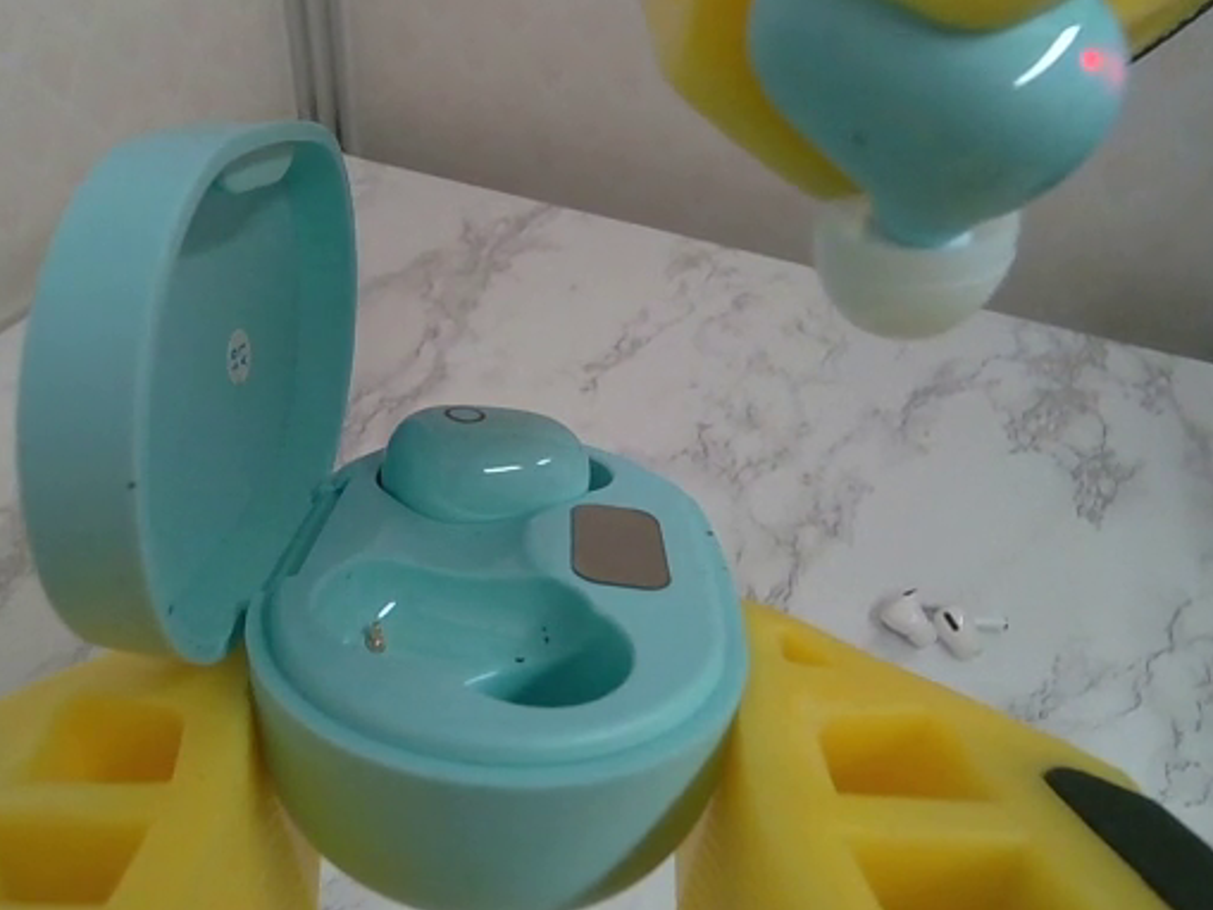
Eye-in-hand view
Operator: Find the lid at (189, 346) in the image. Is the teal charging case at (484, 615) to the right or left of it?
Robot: right
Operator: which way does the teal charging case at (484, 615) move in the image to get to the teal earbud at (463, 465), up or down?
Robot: up
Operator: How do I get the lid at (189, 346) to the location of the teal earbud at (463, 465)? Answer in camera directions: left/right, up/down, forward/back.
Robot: right by 0.8 inches, down by 0.4 inches and forward by 0.7 inches
